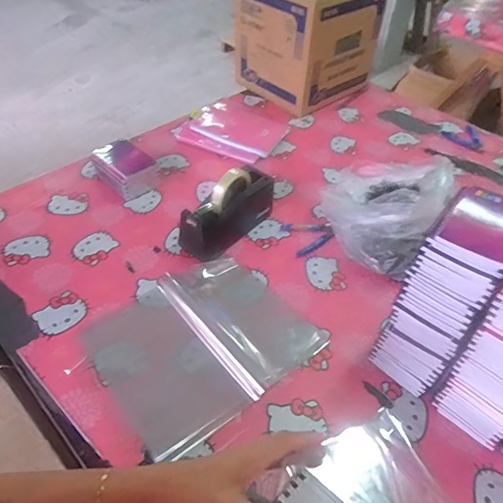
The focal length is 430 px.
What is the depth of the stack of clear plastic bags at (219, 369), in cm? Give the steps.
Edges: (152, 461), (328, 332)
True size ≈ 35.1 cm
Size in pixels = sqrt((328 - 152)^2 + (461 - 332)^2) = 218 px
Distance = focal length * true size / size in pixels = 430 * 35.1 / 218 = 69.2 cm
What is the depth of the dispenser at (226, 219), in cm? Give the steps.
Edges: (184, 251), (268, 175)
True size ≈ 21.9 cm
Size in pixels = sqrt((268 - 184)^2 + (251 - 175)^2) = 113 px
Distance = focal length * true size / size in pixels = 430 * 21.9 / 113 = 83.3 cm
